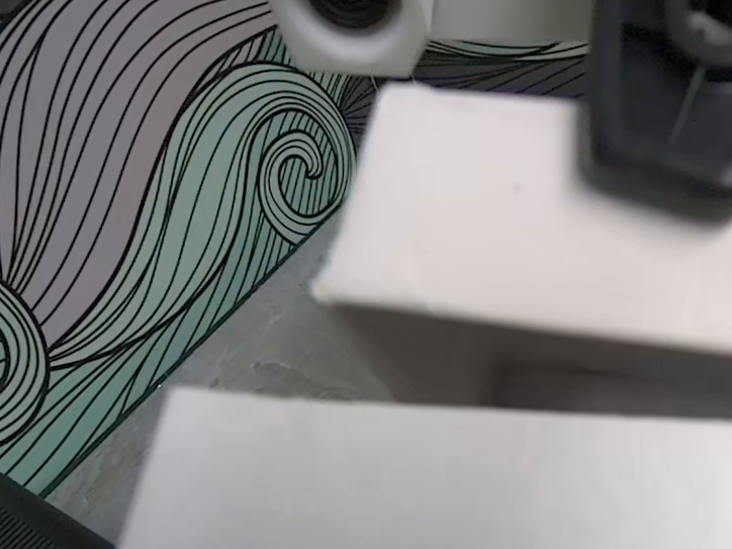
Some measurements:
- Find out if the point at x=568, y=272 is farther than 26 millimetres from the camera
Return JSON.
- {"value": true}
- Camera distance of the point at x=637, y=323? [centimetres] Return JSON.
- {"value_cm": 6.0}
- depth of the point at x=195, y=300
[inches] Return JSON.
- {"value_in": 26.3}
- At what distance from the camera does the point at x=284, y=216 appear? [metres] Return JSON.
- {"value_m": 0.731}
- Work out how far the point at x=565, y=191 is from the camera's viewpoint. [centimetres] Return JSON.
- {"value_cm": 6.8}
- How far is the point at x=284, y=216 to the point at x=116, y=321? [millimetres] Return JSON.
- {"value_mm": 184}
